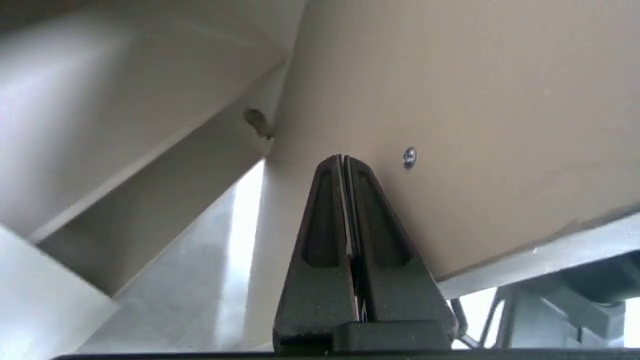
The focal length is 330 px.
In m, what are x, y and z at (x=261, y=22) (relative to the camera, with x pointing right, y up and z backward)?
(-0.086, 0.234, -0.472)

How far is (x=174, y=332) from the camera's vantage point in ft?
2.041

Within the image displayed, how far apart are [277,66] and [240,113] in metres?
0.171

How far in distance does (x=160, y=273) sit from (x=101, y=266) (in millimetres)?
143

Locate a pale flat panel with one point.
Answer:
(501, 81)

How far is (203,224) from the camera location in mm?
722

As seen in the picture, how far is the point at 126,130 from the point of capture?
351 millimetres

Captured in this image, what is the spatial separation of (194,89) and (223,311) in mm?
465

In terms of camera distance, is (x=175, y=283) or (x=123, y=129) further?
(x=175, y=283)

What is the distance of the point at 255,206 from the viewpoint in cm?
78.2

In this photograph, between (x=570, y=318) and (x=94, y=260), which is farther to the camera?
(x=94, y=260)

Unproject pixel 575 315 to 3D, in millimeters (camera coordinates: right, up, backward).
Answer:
(298, -153, -378)

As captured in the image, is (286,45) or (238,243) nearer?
(286,45)

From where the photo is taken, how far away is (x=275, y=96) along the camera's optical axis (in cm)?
56.2

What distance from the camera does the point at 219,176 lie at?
0.659 m

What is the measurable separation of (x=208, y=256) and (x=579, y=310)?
627 mm

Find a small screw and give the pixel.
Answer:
[409, 156]

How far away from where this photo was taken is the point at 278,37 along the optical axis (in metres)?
0.481

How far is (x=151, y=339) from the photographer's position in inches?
23.78
